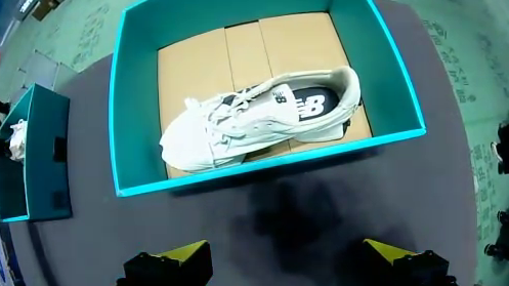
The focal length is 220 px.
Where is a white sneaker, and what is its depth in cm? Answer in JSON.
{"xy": [260, 120], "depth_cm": 23.0}
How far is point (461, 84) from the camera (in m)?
1.21
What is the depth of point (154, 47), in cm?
31.9
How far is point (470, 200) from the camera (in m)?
0.35
